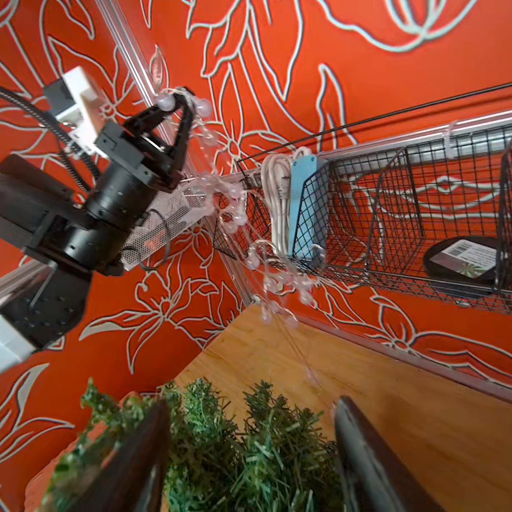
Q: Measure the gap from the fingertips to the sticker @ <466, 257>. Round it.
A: 0.32 meters.
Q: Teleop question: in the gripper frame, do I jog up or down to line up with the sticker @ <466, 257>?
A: Down.
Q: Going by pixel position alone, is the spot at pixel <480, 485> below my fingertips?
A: Yes.
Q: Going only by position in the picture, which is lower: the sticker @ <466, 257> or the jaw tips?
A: The jaw tips.
